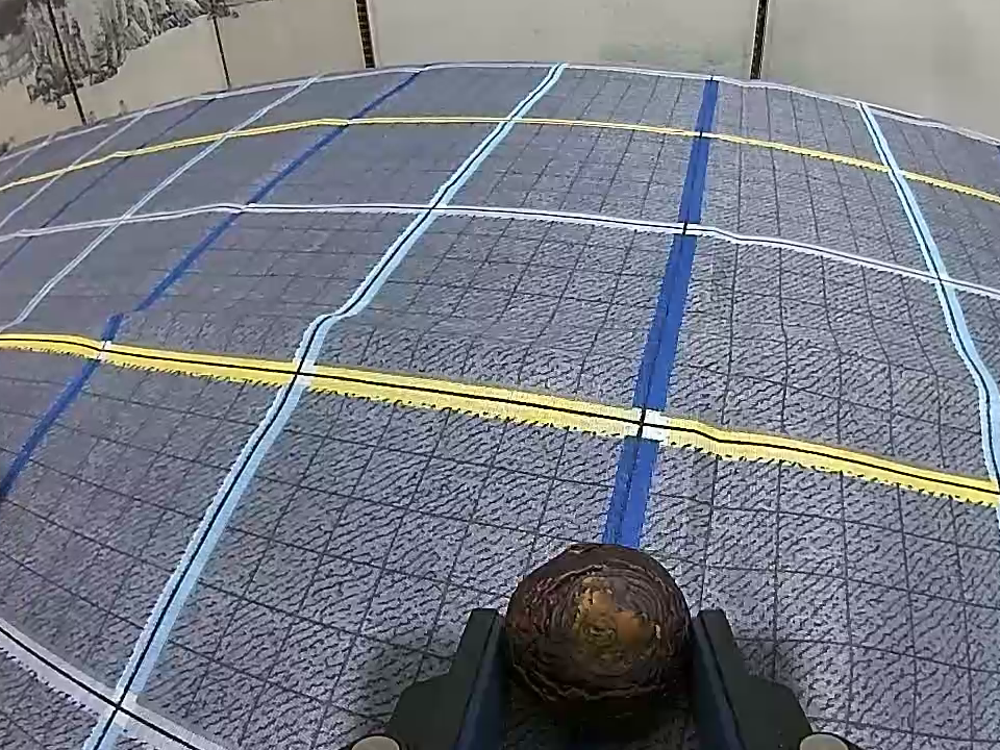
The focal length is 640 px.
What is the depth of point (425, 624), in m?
0.130
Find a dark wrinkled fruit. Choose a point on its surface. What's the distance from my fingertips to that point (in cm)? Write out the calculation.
Where the fingertips would meet: at (598, 644), depth: about 12.9 cm
Dark wrinkled fruit: at (596, 623), depth: about 10.8 cm
Forward = object depth - fingertip depth = 10.8 - 12.9 = -2.1 cm
Right of the fingertips: about -0.1 cm
Down from the fingertips: about -1.0 cm
Total distance = sqrt(forward^2 + right^2 + down^2) = sqrt((-2.1)^2 + (-0.1)^2 + (-1.0)^2) = 2.3 cm
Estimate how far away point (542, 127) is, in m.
0.302
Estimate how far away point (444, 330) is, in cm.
19.2
